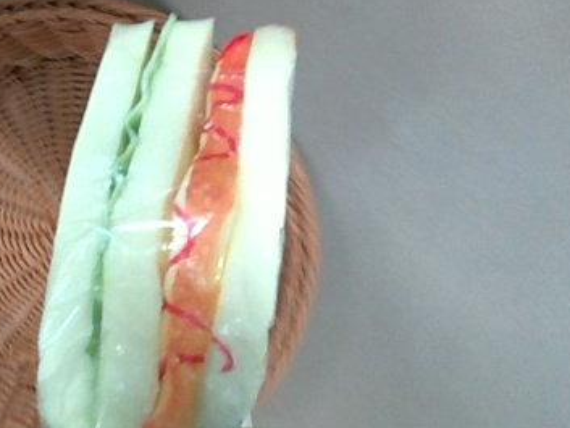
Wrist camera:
depth of the sandwich at (x=176, y=264) (metres) ... 0.117
the spot at pixel (x=186, y=378) distance from the sandwich at (x=176, y=264) (metres) ... 0.020
the spot at pixel (x=419, y=390) z-depth (metres) ... 0.442
the spot at pixel (x=326, y=123) depth (from camera) (metres) ... 0.394
depth gap the spot at pixel (x=567, y=359) vs the spot at pixel (x=186, y=378) (metres) ... 0.324
the spot at pixel (x=222, y=131) camera range (metres) ... 0.128
the spot at pixel (x=317, y=357) depth from viewpoint (metres) ... 0.435
